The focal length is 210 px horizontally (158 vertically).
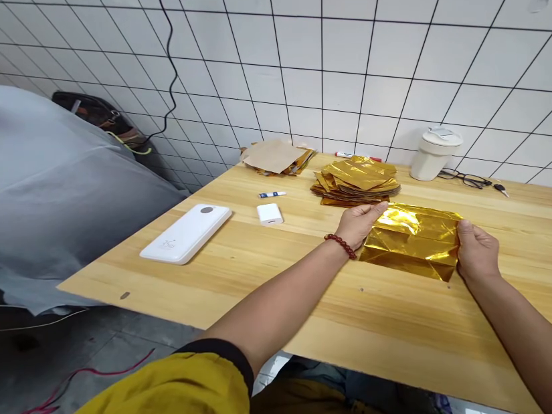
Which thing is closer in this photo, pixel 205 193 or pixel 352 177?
pixel 352 177

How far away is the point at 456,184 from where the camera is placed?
455mm

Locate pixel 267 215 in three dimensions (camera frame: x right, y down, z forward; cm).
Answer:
(-1.2, 2.2, 43.7)

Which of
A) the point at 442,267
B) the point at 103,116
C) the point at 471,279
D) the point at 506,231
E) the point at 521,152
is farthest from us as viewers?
the point at 103,116

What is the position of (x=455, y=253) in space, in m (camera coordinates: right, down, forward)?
(0.286, 0.100, 0.273)

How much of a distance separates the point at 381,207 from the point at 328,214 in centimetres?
13.2

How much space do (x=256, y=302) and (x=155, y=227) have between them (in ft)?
1.003

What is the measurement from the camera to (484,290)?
0.221 meters

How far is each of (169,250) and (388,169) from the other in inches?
19.86

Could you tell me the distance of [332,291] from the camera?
303 mm

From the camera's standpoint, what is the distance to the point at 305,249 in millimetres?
371

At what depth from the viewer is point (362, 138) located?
54.9cm

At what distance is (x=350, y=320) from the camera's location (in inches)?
10.40

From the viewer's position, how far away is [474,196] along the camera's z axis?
39.9cm

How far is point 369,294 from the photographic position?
0.285 m

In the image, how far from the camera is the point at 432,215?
0.963 feet

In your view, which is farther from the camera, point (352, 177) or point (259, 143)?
point (259, 143)

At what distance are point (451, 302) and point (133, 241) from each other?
54.8 centimetres

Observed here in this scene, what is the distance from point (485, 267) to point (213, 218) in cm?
45.2

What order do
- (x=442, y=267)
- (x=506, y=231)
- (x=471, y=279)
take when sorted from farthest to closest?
(x=506, y=231) > (x=442, y=267) > (x=471, y=279)

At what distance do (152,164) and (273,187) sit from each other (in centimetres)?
85.1

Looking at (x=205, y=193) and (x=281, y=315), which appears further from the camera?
(x=205, y=193)

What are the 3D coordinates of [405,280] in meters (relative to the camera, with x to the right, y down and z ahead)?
(0.201, 0.155, 0.289)
